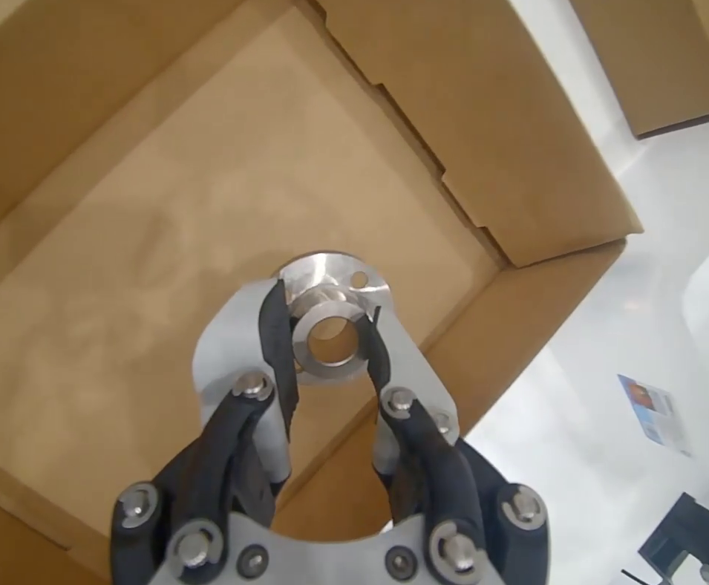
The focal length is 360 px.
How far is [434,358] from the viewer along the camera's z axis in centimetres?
20.8

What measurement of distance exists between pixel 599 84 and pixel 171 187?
0.286 meters

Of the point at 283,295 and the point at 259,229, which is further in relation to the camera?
the point at 259,229

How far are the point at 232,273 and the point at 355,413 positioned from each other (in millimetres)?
107

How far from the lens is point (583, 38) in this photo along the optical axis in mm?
247

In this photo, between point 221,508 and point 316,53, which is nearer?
point 221,508

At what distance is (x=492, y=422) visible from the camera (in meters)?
0.244

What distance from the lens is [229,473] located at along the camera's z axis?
71mm

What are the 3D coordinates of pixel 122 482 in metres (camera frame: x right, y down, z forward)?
(-0.120, 0.099, 0.164)

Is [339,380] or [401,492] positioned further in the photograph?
[339,380]

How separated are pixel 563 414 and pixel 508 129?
20.9 cm

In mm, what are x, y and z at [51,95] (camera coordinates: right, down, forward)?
(-105, -69, 112)

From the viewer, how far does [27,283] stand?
0.469 ft

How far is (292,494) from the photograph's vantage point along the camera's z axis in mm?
195

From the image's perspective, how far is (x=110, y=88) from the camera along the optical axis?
0.134 metres

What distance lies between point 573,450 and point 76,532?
0.336 m

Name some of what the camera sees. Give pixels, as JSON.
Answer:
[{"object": "silver flanged metal ring", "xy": [328, 321]}]

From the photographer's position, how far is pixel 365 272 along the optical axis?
145 millimetres
